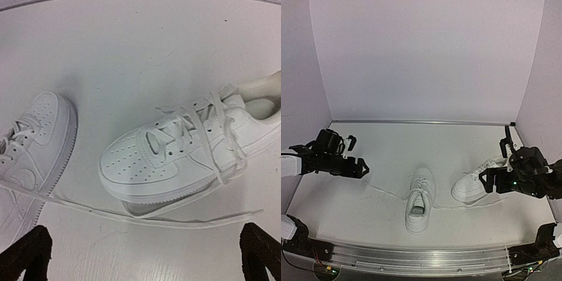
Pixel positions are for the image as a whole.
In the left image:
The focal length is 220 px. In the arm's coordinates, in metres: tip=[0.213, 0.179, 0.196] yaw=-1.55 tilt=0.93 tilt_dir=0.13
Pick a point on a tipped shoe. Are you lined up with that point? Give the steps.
Tipped shoe: pixel (183, 152)
Where the gripper would land, going straight down: (168, 231)
Gap right in the picture ≈ 0.023 m
Gap up in the picture ≈ 0.088 m
Picture right, in the arm's axes = (cos(yaw), sin(yaw)) = (cos(-1.55), sin(-1.55)) = (0.021, -1.000)
Picture up, in the arm's axes = (-sin(yaw), cos(yaw)) = (1.000, 0.021)
Move = gap right × picture right + gap up × picture up = 0.023 × (0.021, -1.000) + 0.088 × (1.000, 0.021) = (0.088, -0.021) m
Target = tip + move = (0.213, 0.179) + (0.088, -0.021) = (0.301, 0.158) m
Length of the move = √(0.088² + (-0.021)²) = 0.090 m
Lined up (within 0.02 m)? 0.090 ≥ 0.02, so no
